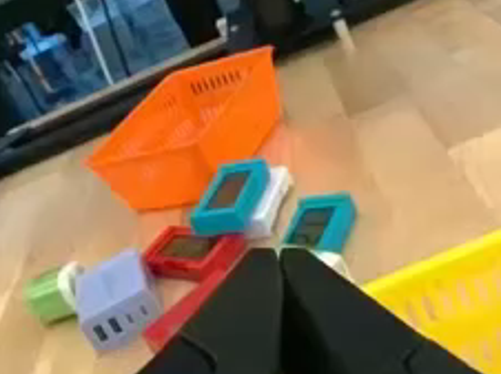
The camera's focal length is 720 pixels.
[request] Is the blue block @ (118, 302) over 20 mm across? (yes/no)
[reply] yes
[request] Down or up in the picture: which way must the teal digital timer @ (222, 213) go to end up at the blue block @ (118, 302)?
[reply] down
[request] To reach the teal digital timer @ (222, 213), does the blue block @ (118, 302) need to go left or right, judging by the image?
[reply] right
